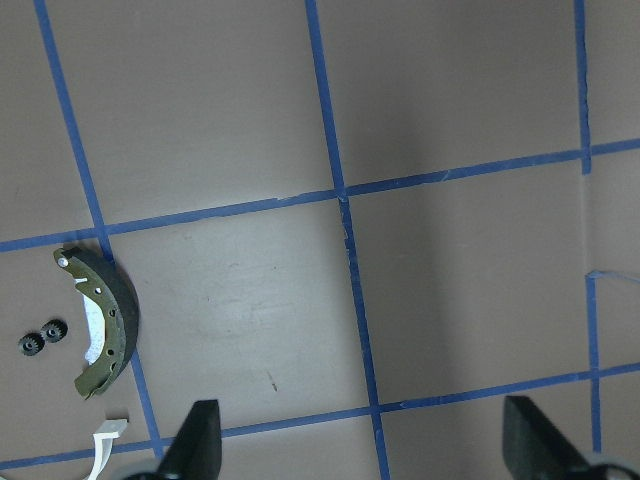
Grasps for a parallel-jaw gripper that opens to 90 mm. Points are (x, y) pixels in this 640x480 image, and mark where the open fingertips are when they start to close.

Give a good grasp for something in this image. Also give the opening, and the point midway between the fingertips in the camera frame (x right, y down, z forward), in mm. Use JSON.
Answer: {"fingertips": [[81, 322], [146, 319]], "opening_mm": 66, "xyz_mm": [-212, 80, 471]}

